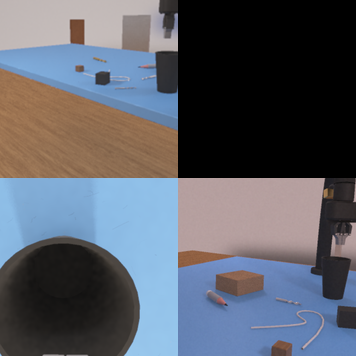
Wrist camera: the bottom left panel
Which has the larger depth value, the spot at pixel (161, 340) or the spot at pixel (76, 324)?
spot at pixel (161, 340)

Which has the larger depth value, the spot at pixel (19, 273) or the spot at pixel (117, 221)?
spot at pixel (117, 221)

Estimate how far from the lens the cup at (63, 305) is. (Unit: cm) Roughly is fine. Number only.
27

